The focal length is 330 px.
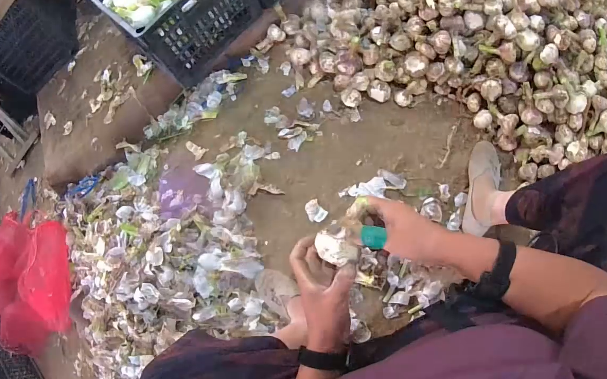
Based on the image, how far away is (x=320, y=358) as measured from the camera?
35.0 cm

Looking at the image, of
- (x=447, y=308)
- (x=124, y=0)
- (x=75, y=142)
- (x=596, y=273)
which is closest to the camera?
(x=596, y=273)

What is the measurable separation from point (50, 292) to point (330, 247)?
812 mm

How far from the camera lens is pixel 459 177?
2.412 ft

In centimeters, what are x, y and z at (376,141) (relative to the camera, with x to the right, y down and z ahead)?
(17.7, -11.6, 77.4)

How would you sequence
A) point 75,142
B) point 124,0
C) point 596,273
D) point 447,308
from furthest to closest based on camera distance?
point 75,142, point 124,0, point 447,308, point 596,273

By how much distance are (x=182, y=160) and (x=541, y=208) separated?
0.855 m

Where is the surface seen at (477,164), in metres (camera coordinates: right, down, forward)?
(0.409, -0.051, 0.688)

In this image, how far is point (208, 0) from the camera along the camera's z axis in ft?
2.045

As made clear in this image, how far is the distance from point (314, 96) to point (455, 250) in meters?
0.622

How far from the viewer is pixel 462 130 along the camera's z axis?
0.745m

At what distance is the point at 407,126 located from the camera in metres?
0.771

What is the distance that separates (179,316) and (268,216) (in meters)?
0.321

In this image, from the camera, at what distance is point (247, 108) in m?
0.859

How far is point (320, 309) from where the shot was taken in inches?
14.04

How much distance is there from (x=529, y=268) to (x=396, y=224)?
6.19 inches

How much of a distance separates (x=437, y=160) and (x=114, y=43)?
1.077m

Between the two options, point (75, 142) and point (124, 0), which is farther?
point (75, 142)

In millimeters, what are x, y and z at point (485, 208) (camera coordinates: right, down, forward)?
(393, 51, 630)

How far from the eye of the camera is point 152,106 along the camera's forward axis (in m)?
0.844

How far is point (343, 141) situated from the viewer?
785 millimetres

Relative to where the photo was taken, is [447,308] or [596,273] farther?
[447,308]
